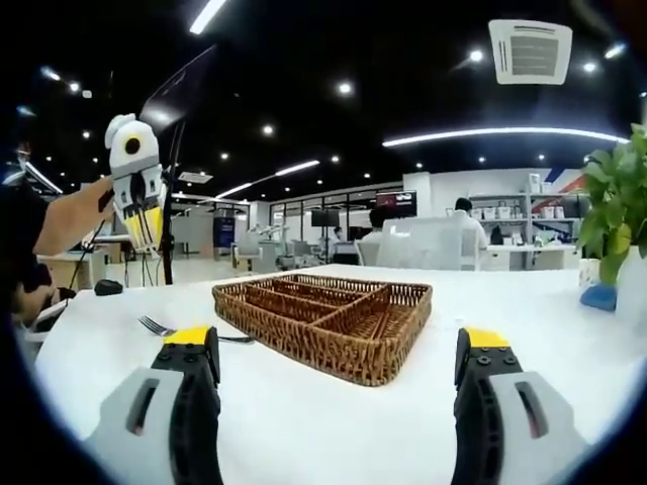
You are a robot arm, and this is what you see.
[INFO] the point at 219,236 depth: 502.8 cm
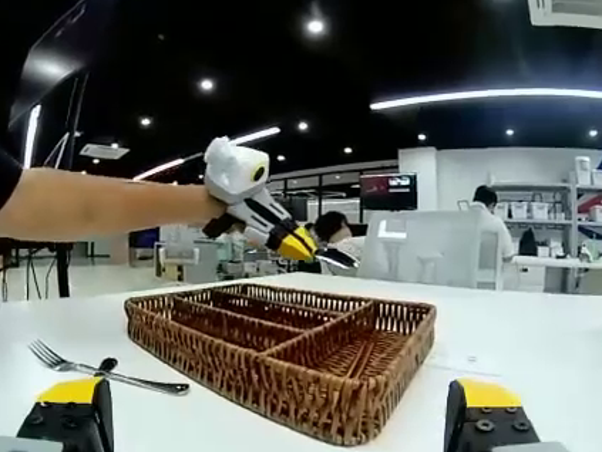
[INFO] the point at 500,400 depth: 7.6 cm
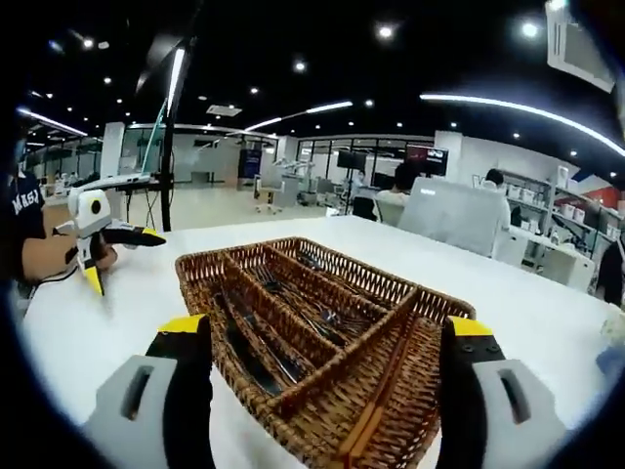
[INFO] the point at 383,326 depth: 19.8 cm
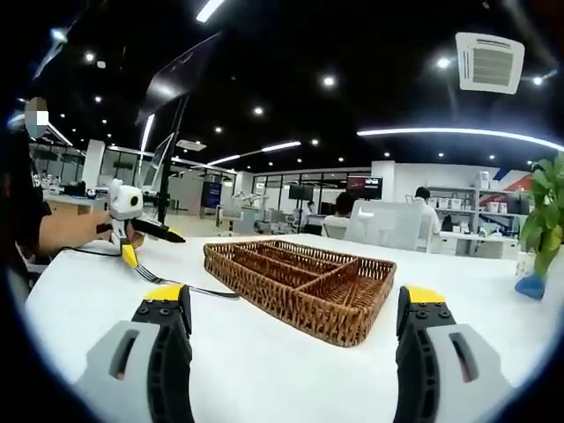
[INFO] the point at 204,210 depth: 507.0 cm
